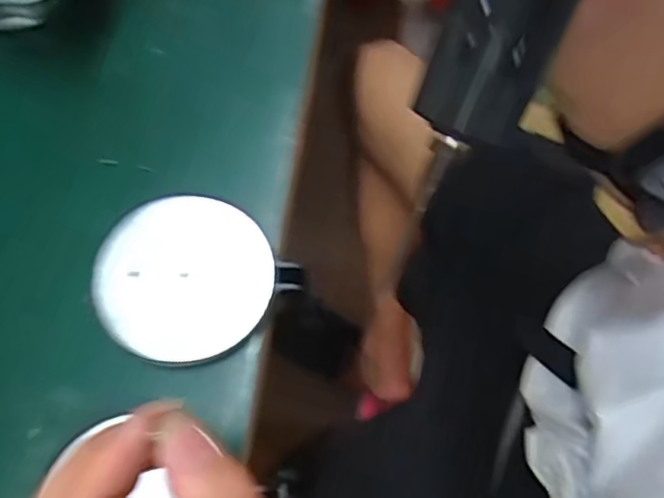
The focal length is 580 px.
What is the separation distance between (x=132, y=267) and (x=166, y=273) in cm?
2.0

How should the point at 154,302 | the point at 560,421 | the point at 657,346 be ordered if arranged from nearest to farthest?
the point at 154,302, the point at 657,346, the point at 560,421

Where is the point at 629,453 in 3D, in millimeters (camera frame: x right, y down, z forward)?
(183, 126, 356)

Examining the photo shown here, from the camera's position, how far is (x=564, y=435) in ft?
1.32

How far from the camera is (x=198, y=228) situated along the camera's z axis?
0.33 m

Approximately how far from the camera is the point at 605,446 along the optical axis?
1.240 feet

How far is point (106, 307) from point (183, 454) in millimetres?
175

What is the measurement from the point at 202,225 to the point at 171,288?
1.59 inches

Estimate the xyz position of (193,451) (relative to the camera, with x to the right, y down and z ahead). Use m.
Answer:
(-0.040, 0.058, 0.167)

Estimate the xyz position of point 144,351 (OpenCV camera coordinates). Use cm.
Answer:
(-10.1, 5.5, 31.1)

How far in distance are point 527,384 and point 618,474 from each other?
96 millimetres

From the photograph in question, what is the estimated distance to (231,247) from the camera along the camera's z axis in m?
0.33

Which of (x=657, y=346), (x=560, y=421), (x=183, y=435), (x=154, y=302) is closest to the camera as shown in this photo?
(x=183, y=435)

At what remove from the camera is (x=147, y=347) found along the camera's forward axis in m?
0.31

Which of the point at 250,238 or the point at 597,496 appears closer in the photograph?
the point at 250,238

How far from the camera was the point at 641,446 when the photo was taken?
1.142ft

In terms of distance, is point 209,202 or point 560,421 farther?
point 560,421

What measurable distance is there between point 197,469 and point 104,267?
191mm

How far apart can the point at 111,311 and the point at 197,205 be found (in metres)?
0.08

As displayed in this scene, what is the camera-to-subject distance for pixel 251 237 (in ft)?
1.08

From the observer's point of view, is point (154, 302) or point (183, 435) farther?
point (154, 302)

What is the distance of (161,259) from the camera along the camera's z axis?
0.33m

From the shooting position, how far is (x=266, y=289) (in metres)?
0.32
